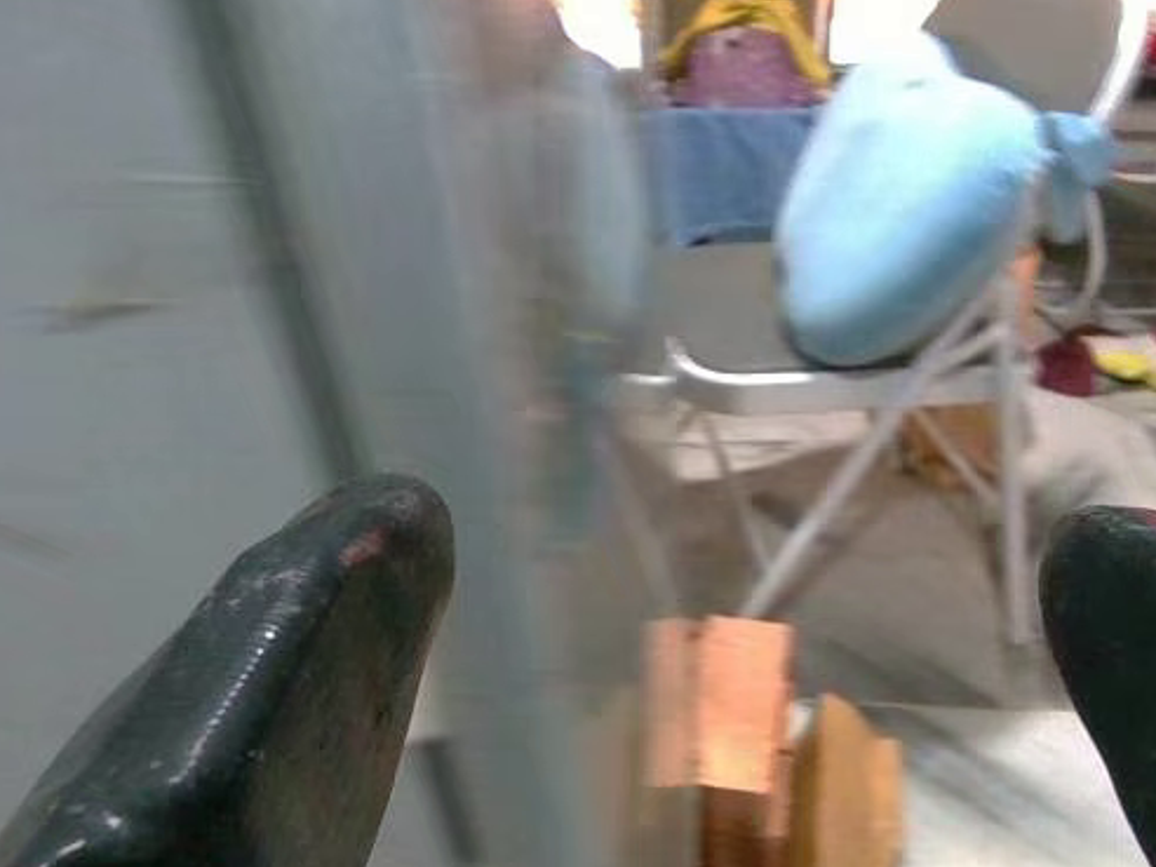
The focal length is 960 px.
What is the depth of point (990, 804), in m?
0.975
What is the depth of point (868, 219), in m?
0.897
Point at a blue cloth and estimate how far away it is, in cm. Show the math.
Position in the image: (924, 158)
Edge pixels: (801, 348), (983, 85)
Size in pixels = sqrt((983 - 801)^2 + (348 - 85)^2) = 320 px
True size: about 29.1 cm
Depth = focal length * true size / size in pixels = 960 * 29.1 / 320 = 87.3 cm
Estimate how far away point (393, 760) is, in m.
0.089
